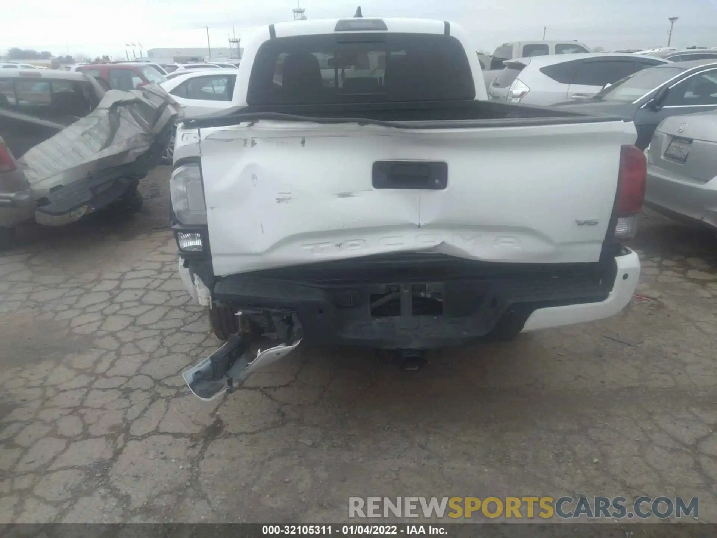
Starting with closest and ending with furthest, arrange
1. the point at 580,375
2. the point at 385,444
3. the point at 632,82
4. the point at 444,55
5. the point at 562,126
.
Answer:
the point at 562,126 → the point at 385,444 → the point at 580,375 → the point at 444,55 → the point at 632,82

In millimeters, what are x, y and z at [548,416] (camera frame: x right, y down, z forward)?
(996, 774, 2869)

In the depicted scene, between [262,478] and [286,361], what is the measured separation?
1.02m

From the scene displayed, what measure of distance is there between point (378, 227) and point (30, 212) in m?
4.11

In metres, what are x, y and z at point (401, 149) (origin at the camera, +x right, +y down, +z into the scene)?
(0.18, -0.49, 2.23)

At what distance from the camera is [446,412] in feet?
9.59

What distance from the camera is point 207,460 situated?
2.59 meters

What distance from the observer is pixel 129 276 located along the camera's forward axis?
4.88m

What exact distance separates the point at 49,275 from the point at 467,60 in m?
4.05

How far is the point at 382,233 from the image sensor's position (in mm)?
2301

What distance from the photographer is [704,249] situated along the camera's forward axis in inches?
208

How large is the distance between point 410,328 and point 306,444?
81cm

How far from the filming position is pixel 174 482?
8.06 feet

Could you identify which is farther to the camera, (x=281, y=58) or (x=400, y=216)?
(x=281, y=58)

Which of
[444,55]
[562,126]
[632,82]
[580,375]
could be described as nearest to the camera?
[562,126]

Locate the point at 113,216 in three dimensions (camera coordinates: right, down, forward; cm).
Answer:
(-302, -65, 674)

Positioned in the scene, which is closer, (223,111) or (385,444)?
(385,444)

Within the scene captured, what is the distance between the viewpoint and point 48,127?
621 cm

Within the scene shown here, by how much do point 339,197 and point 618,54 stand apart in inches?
353

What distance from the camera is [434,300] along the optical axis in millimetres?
2566

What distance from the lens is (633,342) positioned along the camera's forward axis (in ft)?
11.9

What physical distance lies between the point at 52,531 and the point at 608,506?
2305mm

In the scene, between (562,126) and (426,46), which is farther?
(426,46)
